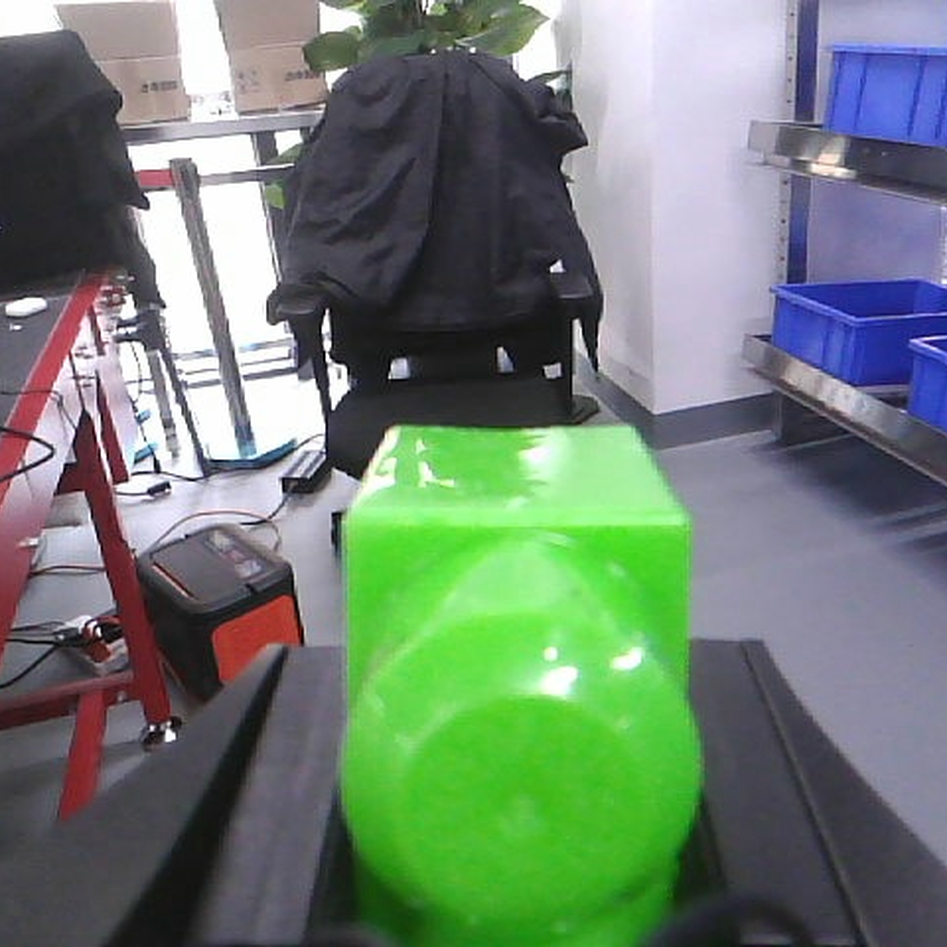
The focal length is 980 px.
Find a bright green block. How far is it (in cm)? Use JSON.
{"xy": [521, 754], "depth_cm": 7.5}
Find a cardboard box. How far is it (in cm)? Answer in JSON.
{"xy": [271, 77], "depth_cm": 269.1}
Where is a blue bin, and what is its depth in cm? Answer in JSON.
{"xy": [855, 330], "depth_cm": 211.7}
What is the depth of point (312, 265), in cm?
209.7
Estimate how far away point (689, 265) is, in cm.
254.8
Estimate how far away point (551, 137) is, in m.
2.197
